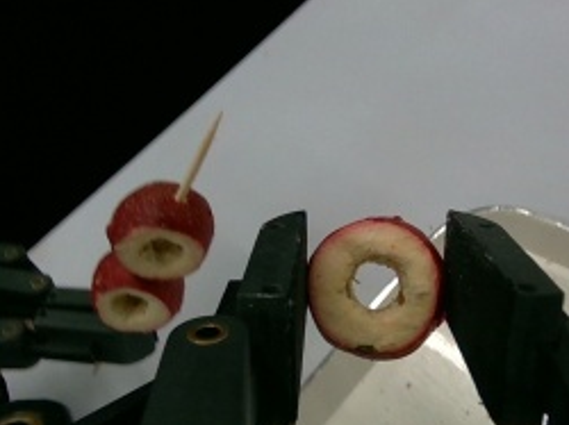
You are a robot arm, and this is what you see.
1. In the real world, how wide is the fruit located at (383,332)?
Around 2.3 centimeters across.
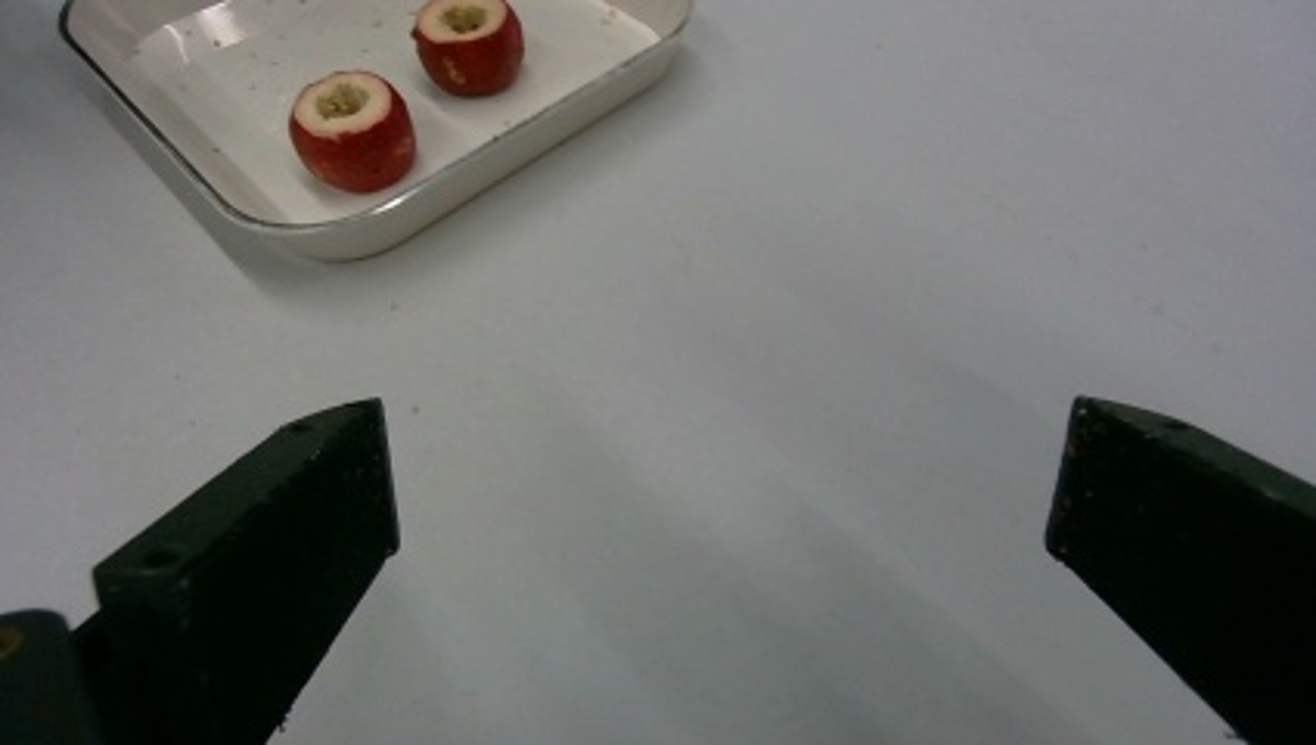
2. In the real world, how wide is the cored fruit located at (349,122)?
Around 2.9 centimeters across.
